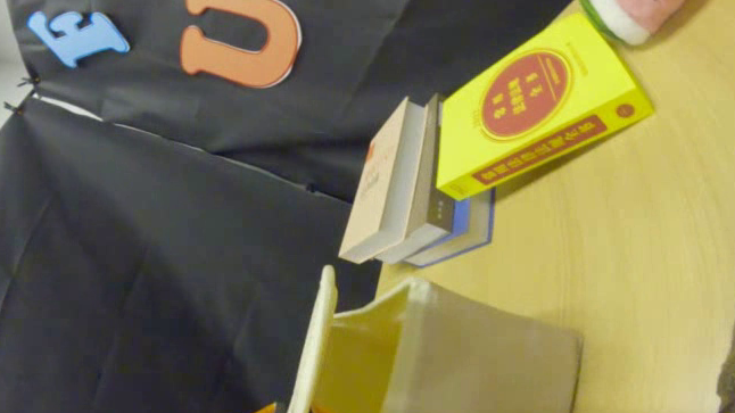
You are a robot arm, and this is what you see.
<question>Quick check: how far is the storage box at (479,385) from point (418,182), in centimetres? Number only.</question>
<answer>36.3</answer>
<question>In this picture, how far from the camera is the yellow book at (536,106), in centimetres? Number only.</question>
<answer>35.1</answer>
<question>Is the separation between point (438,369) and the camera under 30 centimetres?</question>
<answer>yep</answer>
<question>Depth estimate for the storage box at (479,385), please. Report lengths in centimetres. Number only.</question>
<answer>16.4</answer>
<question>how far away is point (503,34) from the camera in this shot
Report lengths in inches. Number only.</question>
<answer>22.9</answer>
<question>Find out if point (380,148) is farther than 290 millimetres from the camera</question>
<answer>yep</answer>
